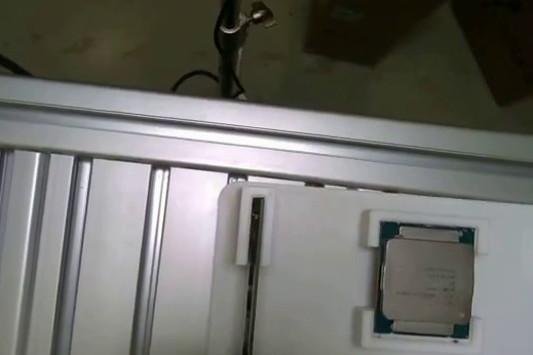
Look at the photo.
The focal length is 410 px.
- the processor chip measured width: 43 millimeters
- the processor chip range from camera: 187 millimeters
